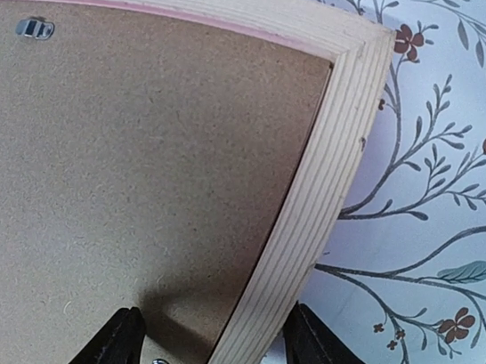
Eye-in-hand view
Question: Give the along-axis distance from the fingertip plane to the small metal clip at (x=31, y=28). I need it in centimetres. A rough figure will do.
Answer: 6 centimetres

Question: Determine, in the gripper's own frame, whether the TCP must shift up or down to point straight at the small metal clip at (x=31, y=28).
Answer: Up

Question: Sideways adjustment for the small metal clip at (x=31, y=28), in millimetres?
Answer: Left by 80 millimetres

